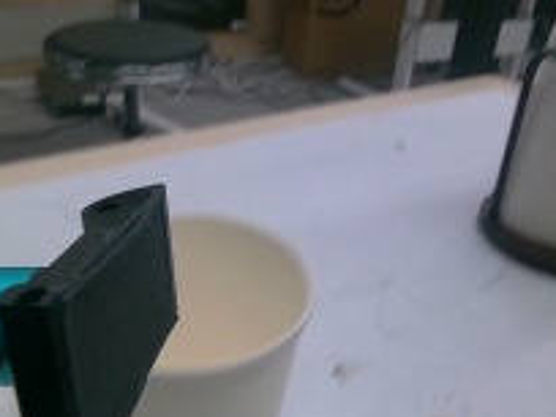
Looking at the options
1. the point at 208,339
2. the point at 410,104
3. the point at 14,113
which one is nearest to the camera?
the point at 208,339

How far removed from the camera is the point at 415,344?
0.290 m

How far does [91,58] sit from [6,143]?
1005 mm

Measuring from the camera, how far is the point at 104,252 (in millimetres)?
80

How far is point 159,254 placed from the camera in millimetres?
98

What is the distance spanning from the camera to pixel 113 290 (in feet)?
0.266

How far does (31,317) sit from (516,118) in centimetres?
34.6

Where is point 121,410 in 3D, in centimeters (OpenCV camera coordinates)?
(-2.1, 2.8, 8.3)

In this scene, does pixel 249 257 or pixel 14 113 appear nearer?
pixel 249 257

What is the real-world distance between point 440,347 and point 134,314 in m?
0.232

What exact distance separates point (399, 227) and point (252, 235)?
213mm

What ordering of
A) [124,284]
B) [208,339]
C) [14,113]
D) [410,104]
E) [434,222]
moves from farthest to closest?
1. [14,113]
2. [410,104]
3. [434,222]
4. [208,339]
5. [124,284]

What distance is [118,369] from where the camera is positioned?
0.271 feet

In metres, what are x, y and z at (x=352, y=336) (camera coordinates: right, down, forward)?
(0.038, 0.064, 0.293)

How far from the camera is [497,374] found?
27.5cm

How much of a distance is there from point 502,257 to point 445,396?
0.136 metres

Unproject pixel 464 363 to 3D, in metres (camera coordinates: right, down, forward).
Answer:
(0.091, 0.076, 0.280)

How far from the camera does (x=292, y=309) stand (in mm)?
178

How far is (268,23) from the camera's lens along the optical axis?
2946 mm

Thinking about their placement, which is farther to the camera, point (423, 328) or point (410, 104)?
point (410, 104)

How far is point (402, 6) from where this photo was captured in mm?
2711

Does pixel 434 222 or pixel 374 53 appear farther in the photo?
pixel 374 53

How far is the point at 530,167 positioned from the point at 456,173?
0.394 feet
